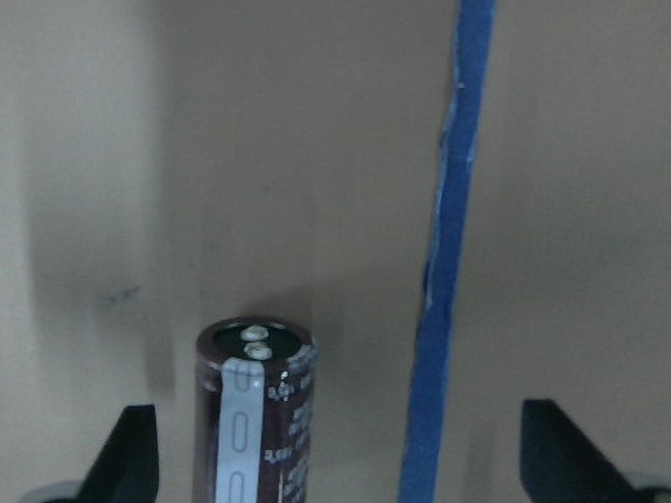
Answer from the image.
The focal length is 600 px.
Is the capacitor at pixel (x=256, y=423) leftward or rightward of the gripper?
For the capacitor at pixel (x=256, y=423), it's left.

